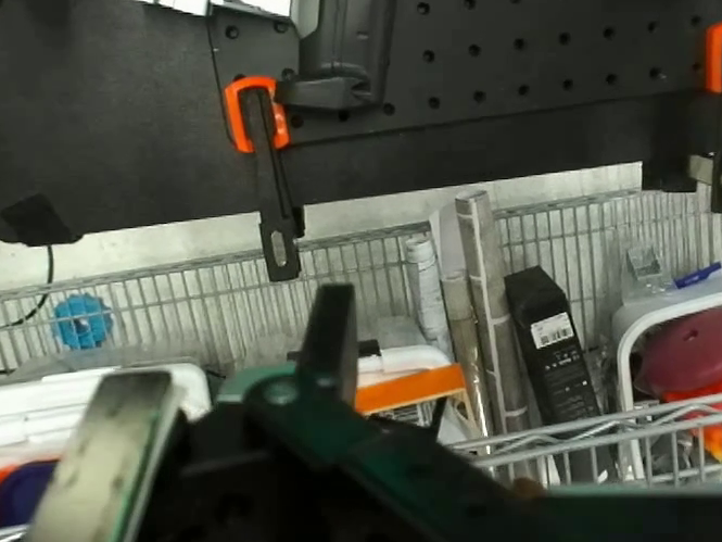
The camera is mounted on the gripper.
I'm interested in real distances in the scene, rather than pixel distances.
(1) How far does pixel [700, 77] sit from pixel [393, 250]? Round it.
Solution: approximately 75 cm
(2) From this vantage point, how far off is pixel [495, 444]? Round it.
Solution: approximately 58 cm
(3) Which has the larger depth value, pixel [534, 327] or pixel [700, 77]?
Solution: pixel [534, 327]
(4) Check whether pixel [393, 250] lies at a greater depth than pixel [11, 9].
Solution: yep
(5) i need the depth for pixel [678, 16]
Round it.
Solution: approximately 43 cm
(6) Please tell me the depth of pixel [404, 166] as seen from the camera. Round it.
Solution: approximately 46 cm
